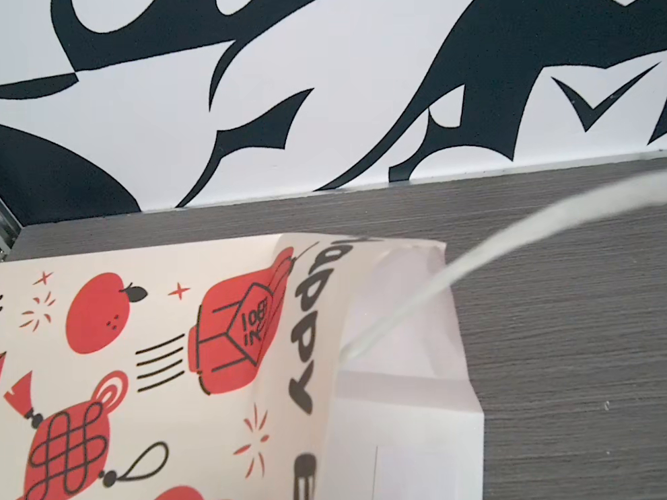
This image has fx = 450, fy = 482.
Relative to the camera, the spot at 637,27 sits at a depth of 0.394 m.
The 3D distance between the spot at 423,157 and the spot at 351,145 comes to 0.072 m.
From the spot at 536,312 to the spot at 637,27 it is 0.237 m.
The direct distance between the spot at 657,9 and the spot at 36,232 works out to 0.572 m.
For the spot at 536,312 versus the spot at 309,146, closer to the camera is the spot at 536,312.
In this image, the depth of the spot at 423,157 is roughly 0.457 m.
